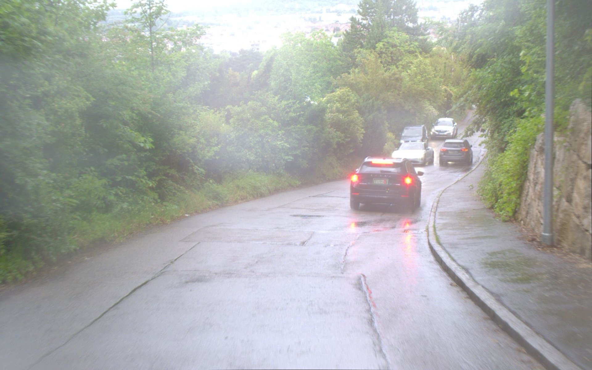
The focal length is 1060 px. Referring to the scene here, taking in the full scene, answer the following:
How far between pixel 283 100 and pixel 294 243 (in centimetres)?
2206

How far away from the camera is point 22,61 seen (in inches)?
501

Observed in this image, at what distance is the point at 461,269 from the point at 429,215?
14.4 meters

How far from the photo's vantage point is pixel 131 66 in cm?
2117

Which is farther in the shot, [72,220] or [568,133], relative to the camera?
[568,133]

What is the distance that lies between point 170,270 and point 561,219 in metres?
5.56

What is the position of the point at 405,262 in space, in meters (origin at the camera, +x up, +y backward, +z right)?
(-1.22, -16.03, 1.69)

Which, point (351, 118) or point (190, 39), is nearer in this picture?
point (190, 39)

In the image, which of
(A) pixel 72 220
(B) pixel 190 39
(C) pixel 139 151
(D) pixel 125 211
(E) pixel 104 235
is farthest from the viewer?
(B) pixel 190 39

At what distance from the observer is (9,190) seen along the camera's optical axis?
1334cm

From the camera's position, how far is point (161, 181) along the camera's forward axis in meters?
24.7

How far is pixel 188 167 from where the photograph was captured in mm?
27437

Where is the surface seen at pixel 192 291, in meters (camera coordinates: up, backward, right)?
(-1.26, -12.16, -1.17)

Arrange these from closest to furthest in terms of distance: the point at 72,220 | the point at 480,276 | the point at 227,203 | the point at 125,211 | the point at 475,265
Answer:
the point at 480,276
the point at 475,265
the point at 72,220
the point at 125,211
the point at 227,203

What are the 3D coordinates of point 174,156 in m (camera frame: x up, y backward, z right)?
(0.59, -24.82, -2.80)

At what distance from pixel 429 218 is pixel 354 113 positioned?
926 inches

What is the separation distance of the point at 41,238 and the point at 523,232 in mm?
9231

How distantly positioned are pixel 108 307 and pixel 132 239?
858 cm

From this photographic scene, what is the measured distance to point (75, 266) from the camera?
14.9m

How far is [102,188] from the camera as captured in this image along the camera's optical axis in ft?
56.7

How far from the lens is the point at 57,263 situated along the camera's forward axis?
14.2 meters

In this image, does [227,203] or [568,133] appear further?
[227,203]

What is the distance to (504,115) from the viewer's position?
3113cm
